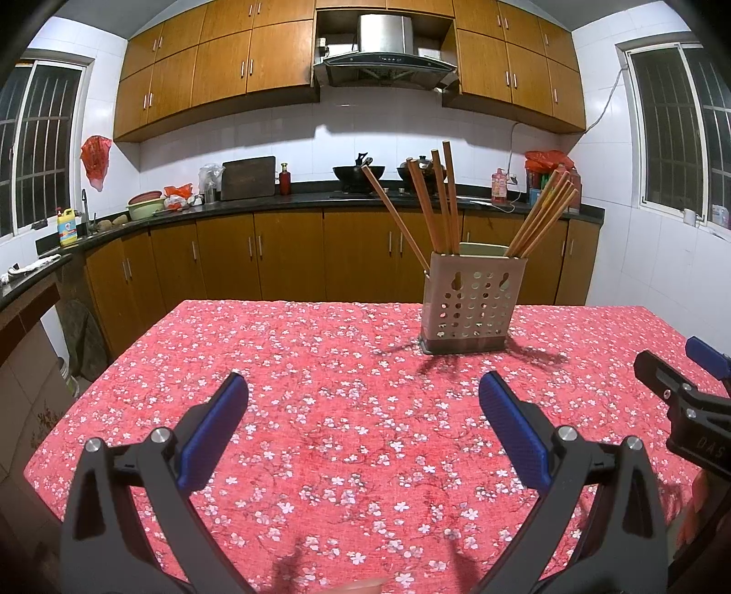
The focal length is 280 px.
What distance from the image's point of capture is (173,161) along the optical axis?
66.48 inches

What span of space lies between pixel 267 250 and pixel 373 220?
59.7cm

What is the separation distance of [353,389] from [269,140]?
1993 mm

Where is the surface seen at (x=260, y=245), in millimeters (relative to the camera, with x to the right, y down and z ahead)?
(-570, -287, 1446)

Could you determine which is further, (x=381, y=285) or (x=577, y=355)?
(x=381, y=285)

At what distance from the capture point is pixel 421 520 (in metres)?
0.163

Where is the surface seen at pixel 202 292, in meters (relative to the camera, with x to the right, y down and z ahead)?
(-0.998, -0.034, 1.530)

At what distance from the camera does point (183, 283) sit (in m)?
1.498

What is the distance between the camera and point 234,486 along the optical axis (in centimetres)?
18.1

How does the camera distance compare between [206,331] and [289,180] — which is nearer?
[206,331]

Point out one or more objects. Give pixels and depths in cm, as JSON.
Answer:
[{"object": "perforated holder", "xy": [473, 304], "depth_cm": 35.1}, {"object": "red flowery tablecloth", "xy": [320, 411], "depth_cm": 27.8}]

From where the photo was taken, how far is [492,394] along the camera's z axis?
3.98 inches

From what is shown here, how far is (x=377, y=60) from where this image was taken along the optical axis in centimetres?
117.7

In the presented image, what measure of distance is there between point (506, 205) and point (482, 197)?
0.538m

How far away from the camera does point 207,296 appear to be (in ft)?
5.059

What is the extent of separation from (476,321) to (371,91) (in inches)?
77.33

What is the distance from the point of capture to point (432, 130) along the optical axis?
173.6 cm

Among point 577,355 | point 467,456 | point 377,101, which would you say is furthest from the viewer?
point 377,101
